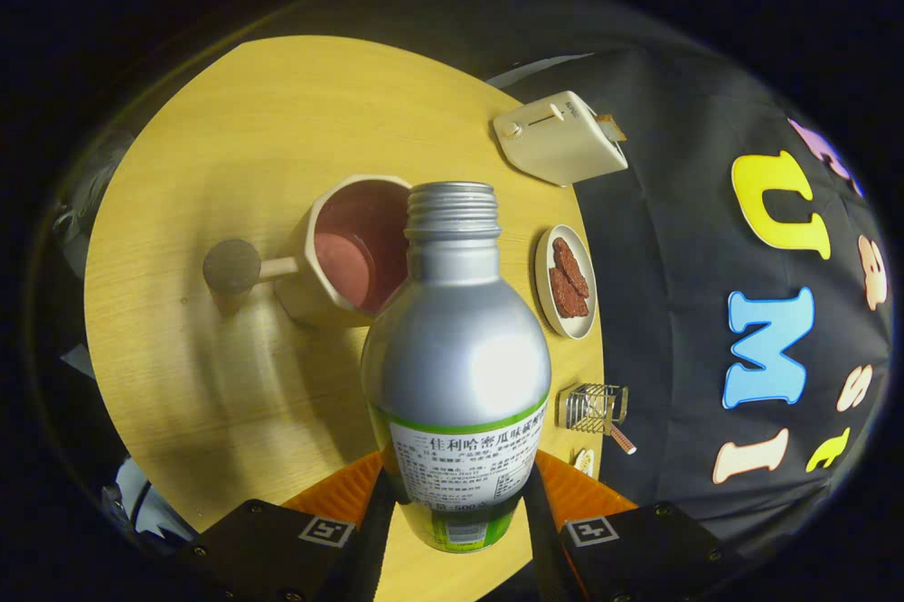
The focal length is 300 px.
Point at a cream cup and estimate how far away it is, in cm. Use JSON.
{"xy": [348, 248], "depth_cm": 23.4}
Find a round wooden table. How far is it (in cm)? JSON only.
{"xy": [240, 181], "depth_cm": 16.7}
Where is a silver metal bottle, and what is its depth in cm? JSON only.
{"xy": [456, 361], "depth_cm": 7.6}
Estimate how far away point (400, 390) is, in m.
0.079
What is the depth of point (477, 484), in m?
0.091
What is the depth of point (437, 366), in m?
0.076
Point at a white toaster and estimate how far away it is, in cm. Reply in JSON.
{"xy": [558, 135], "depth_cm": 30.6}
